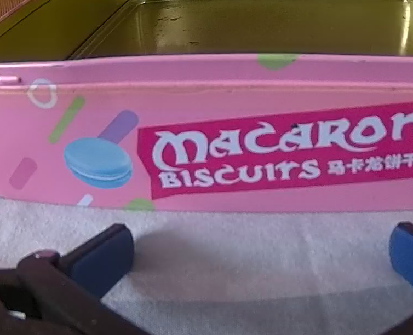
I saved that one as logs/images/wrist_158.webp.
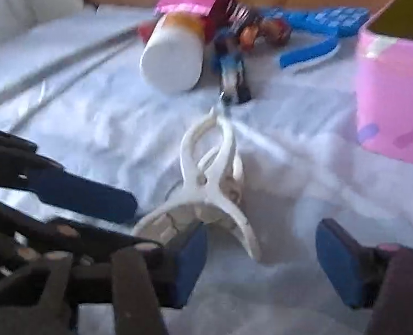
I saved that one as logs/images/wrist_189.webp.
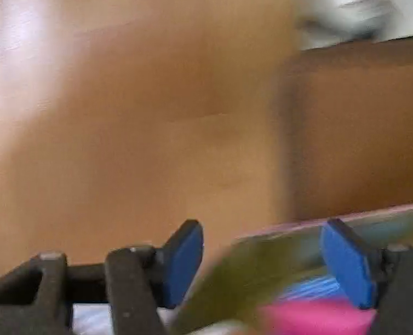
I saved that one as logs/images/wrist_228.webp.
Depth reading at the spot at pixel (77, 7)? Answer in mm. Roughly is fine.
458 millimetres

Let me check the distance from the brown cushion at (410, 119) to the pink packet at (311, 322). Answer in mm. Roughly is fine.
275 millimetres

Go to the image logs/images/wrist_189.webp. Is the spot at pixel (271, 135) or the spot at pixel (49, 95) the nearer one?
the spot at pixel (271, 135)

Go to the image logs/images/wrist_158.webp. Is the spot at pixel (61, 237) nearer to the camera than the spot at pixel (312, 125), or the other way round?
the spot at pixel (312, 125)

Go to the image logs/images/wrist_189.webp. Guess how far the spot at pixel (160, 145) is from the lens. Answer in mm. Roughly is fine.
266 millimetres

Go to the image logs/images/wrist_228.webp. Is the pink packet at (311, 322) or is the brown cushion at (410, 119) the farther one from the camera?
the brown cushion

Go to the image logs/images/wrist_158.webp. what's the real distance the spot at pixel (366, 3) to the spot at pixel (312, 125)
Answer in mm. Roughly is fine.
302 millimetres

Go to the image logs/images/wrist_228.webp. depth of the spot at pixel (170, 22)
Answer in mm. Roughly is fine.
442 millimetres

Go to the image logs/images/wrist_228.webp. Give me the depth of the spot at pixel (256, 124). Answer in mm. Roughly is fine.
454 millimetres

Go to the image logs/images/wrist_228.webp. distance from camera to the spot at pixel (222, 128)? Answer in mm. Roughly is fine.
462 millimetres

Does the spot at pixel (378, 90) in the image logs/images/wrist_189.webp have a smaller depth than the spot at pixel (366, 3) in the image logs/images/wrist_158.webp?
yes

